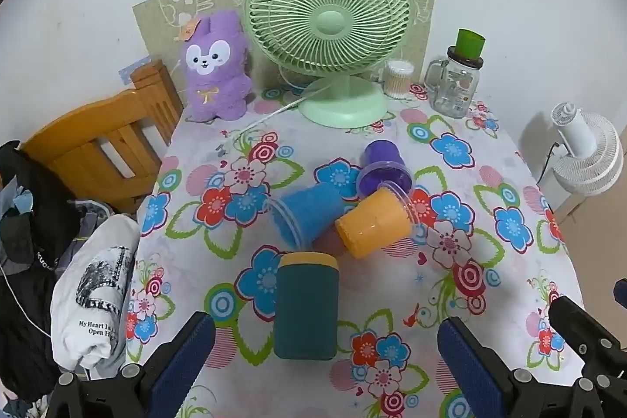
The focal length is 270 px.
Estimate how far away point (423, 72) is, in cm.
52.5
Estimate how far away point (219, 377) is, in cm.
27.3
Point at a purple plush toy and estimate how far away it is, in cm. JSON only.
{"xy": [214, 50], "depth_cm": 36.9}
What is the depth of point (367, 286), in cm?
32.4
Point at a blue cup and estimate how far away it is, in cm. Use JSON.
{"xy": [301, 214], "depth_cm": 30.0}
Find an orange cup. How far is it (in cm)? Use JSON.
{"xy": [383, 217], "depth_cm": 29.6}
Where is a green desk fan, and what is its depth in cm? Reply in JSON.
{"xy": [328, 8], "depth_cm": 22.9}
